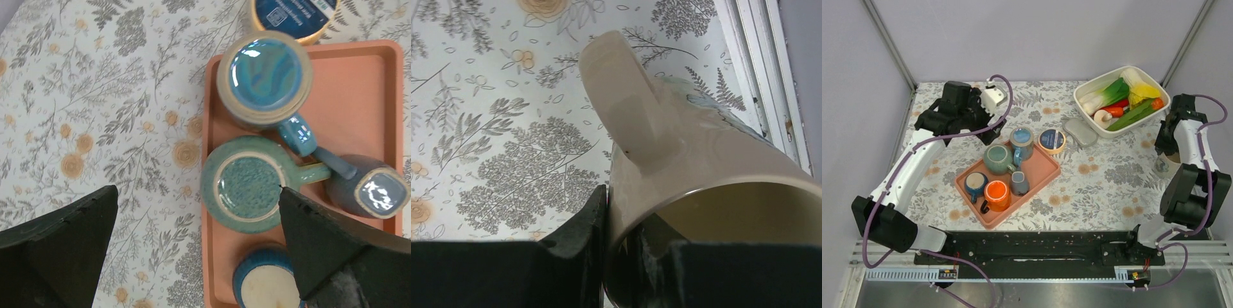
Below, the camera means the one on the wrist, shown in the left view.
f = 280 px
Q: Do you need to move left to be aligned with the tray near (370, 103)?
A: No
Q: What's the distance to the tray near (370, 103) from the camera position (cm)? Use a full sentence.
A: The distance between the lens and the tray near (370, 103) is 33.1 centimetres.
